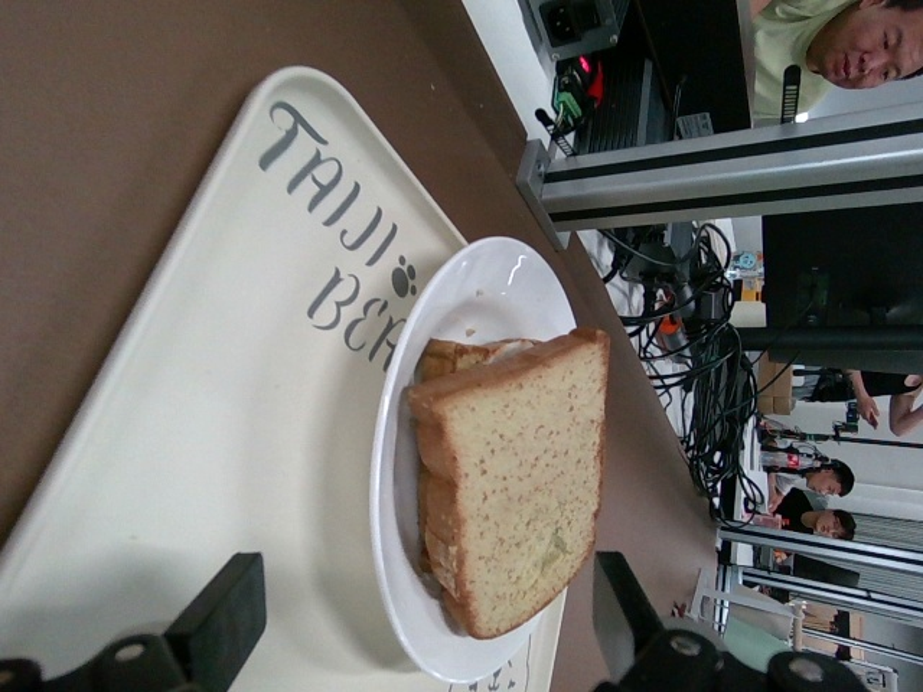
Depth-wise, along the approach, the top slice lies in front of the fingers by 0.098 m.
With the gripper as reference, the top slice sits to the right.
